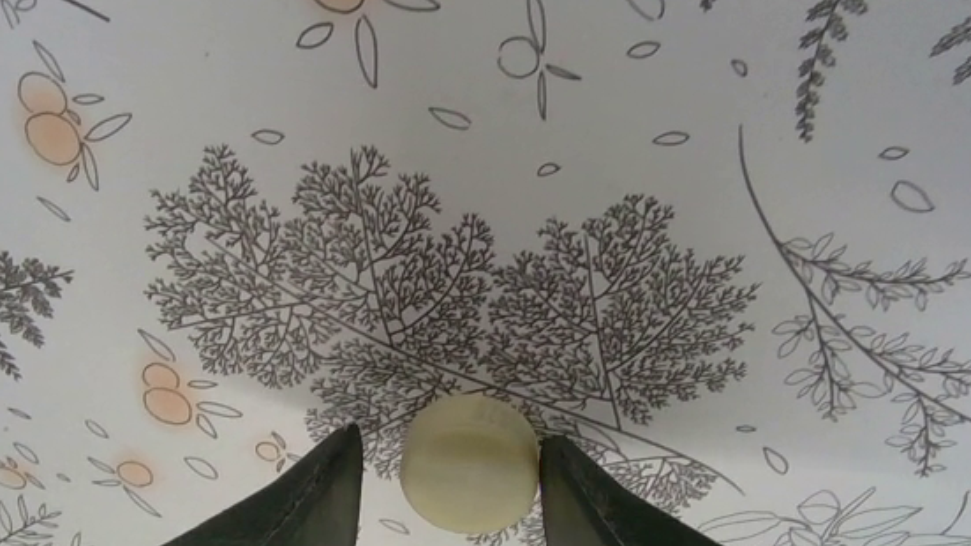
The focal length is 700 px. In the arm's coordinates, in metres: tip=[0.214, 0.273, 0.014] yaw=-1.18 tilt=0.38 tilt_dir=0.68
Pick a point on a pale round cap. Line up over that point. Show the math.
Pale round cap: pixel (471, 460)
Spot straight below the gripper: (450, 447)
Error right in the picture ≈ 0.006 m
Error up in the picture ≈ 0.004 m
Picture right, in the arm's axes = (cos(yaw), sin(yaw)) = (cos(-1.18), sin(-1.18)) = (0.381, -0.925)
Picture up, in the arm's axes = (-sin(yaw), cos(yaw)) = (0.925, 0.381)
Move = error right · picture right + error up · picture up = 0.006 · (0.381, -0.925) + 0.004 · (0.925, 0.381) = (0.006, -0.004) m
Goal = tip + move = (0.214, 0.273) + (0.006, -0.004) = (0.220, 0.269) m
Length of the move = √(0.006² + (-0.004)²) = 0.007 m
Lined up to begin with (within 0.02 m)? 0.007 < 0.02, so yes
